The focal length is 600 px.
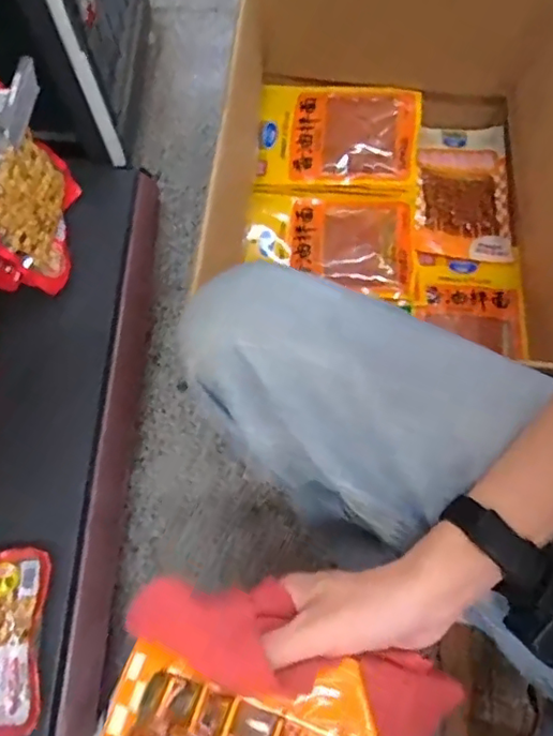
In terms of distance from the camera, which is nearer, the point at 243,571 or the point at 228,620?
the point at 228,620

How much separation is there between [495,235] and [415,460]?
25.23 inches

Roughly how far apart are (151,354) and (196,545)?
0.917 feet

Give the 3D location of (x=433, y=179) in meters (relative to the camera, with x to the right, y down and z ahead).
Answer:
(0.256, -0.309, 0.955)

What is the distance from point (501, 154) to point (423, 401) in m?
0.742

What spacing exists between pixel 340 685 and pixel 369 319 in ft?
0.729

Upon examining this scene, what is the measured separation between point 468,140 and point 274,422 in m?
0.793

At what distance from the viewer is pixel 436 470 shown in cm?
42.0

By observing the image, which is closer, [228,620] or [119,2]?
[228,620]

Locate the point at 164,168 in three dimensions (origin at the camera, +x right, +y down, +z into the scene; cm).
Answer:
(-19.1, -34.2, 100.0)

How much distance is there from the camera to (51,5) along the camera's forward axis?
59.5 centimetres

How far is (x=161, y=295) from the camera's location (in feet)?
3.027

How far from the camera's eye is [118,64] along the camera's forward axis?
89.7 cm

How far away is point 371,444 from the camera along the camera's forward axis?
40.9cm

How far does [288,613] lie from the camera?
0.401 m

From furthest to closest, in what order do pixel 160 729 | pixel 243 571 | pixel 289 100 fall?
pixel 289 100
pixel 243 571
pixel 160 729

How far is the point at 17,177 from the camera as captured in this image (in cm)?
68.3

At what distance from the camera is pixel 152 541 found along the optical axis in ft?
2.737

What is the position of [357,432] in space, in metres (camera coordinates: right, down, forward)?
(0.054, 0.041, 0.407)

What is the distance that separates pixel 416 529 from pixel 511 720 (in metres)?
0.440

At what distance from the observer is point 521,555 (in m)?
0.381

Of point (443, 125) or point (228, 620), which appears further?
point (443, 125)

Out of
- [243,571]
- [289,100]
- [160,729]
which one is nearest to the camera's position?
[160,729]
